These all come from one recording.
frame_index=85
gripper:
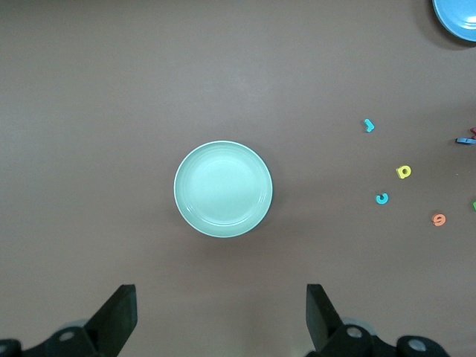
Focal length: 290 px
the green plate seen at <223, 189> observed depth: 59.8 cm
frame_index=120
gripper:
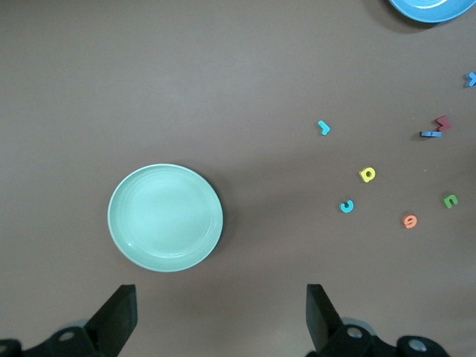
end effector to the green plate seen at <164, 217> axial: 35.4 cm
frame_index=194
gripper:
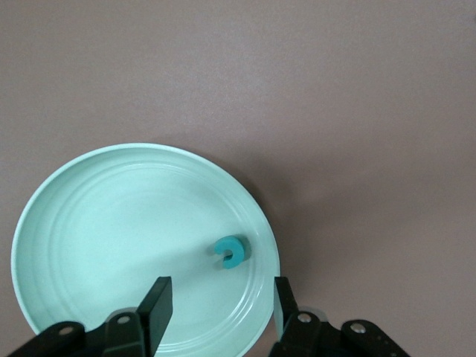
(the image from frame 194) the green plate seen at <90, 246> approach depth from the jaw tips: 6.6 cm
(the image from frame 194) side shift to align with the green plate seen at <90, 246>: left: 11.0 cm
